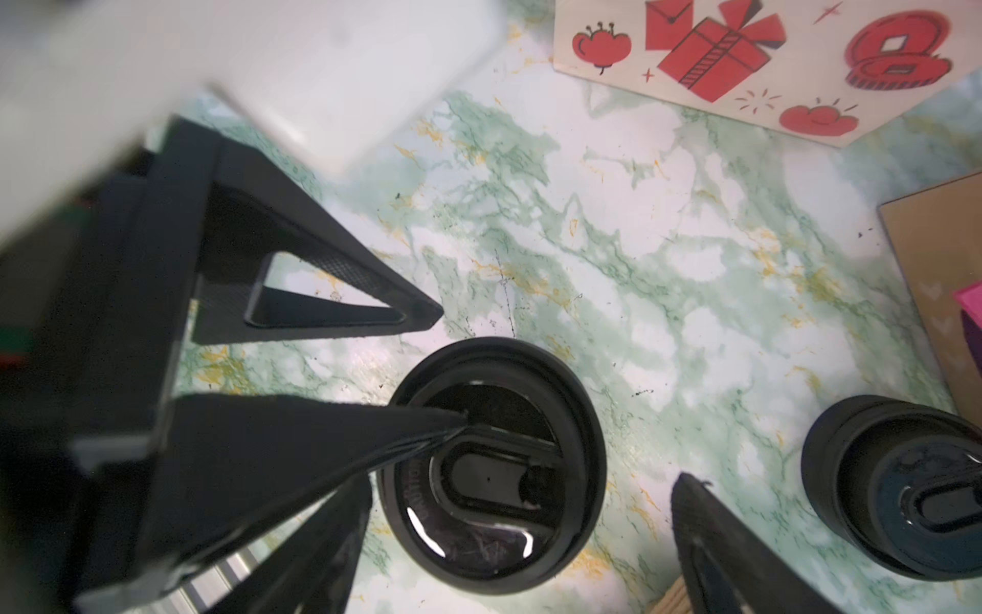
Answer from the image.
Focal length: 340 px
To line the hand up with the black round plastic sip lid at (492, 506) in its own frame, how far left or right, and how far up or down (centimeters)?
Left 0.8 centimetres; down 2.6 centimetres.

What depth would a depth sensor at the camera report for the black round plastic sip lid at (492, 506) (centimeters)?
11.9 centimetres.

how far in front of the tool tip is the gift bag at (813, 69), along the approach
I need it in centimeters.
15.8 centimetres.

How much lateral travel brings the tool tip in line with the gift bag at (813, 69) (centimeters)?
Right 16.4 centimetres.

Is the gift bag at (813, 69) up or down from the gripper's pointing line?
Up.

